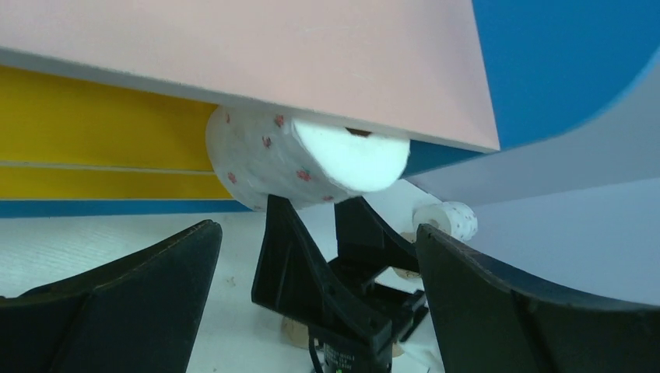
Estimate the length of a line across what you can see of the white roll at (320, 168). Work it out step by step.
Physical size ≈ 14.2 cm
Edges: (208, 154), (397, 179)
Apparent size = √((397 − 208)² + (179 − 154)²) = 191 px
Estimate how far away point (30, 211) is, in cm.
39.4
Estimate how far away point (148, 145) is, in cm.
24.0
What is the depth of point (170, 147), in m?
0.25
